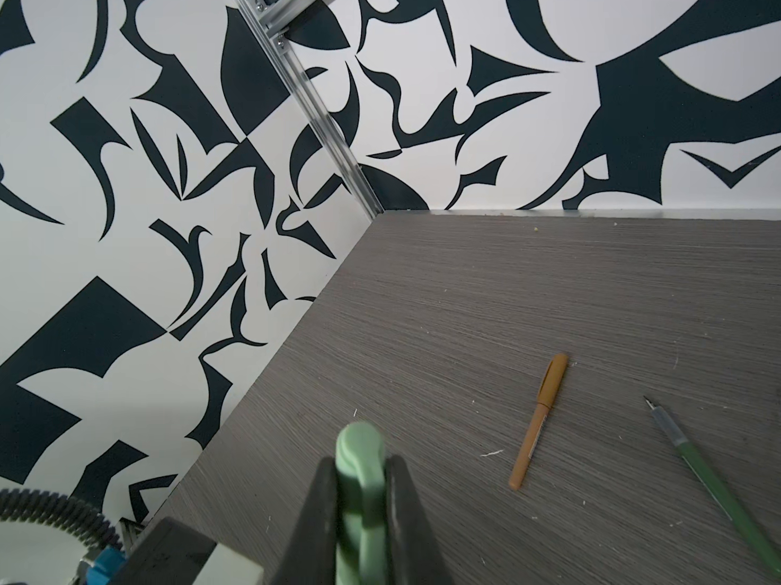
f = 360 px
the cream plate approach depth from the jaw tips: not in this picture
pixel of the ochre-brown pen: (538, 422)
